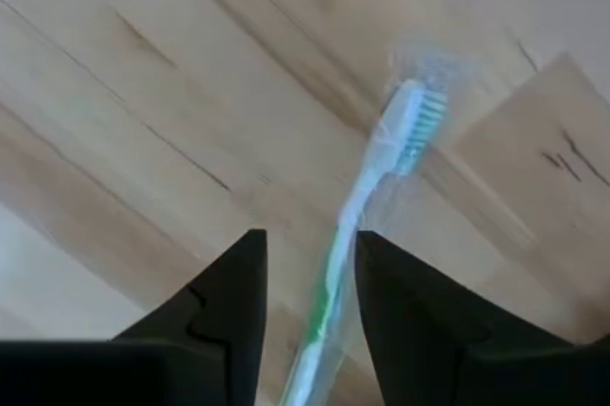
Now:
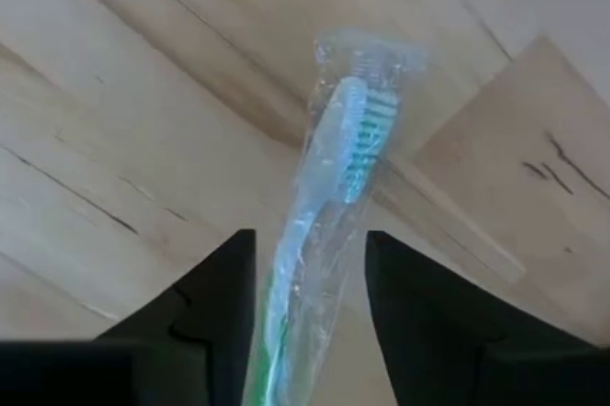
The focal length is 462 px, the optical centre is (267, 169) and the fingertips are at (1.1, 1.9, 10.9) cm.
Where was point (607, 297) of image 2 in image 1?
[603, 269]
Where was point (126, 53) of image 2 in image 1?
[238, 50]
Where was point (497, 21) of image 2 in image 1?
[531, 42]
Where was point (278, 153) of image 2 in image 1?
[347, 134]
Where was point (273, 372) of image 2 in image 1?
[330, 309]
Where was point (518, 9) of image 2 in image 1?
[547, 32]
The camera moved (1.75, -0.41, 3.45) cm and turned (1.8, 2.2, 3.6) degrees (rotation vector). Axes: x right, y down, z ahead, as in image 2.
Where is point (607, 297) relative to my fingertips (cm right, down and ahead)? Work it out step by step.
Match in image 1: (603, 269)
Lens distortion: small
Corrected for the turn = (603, 269) rotated by (-1.8, -2.2, -3.6) degrees = (585, 261)
Disparity in y = 261 − 297 = -36 px
Pixels from centre = 261 − 169 = 92 px
Depth = (focal length × move down − pixels from centre × move ahead) / disparity = (462 × (-0.41) − 92 × 3.45) / (-36) = (-189.42 − 317.4) / (-36) = -506.82 / (-36) = 14.1 cm
Right of the camera ≈ 10.5 cm
Down from the camera ≈ 4.0 cm
Offset = (right, down, depth) − fingertips = (10.5, 4.0, 14.1) − (1.1, 1.9, 10.9) = (9.4, 2.1, 3.2) cm
Between the fingers? no
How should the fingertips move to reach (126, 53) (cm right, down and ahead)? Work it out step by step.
Match in image 1: (238, 50)
Lens distortion: small
Corrected for the turn = (238, 50) rotated by (-1.8, -2.2, -3.6) degrees = (213, 68)
Disparity in x = 213 − 126 = 87 px
Pixels from centre = 213 − 267 = -54 px
Depth = (focal length × move right − pixels from centre × move ahead) / disparity = (462 × 1.75 − (-54) × 3.45) / 87 = (808.5 − (-186.3)) / 87 = 994.8 / 87 = 11.4 cm
Right of the camera = (x − centre x) × depth / focal length = (126 − 267) × 11.4 / 462 = -3.5 cm
Down from the camera = (y − centre y) × depth / focal length = (53 − 169) × 11.4 / 462 = -2.9 cm
Offset = (right, down, depth) − fingertips = (-3.5, -2.9, 11.4) − (1.1, 1.9, 10.9) = (-4.6, -4.8, 0.5) cm
Between the fingers? no
